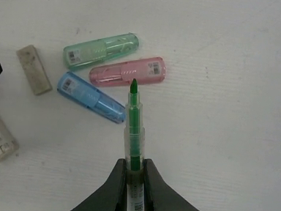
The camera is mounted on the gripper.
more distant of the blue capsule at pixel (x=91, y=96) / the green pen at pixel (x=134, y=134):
The blue capsule
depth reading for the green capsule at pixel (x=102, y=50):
0.321 metres
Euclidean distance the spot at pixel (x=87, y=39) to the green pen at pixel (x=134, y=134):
0.232 metres
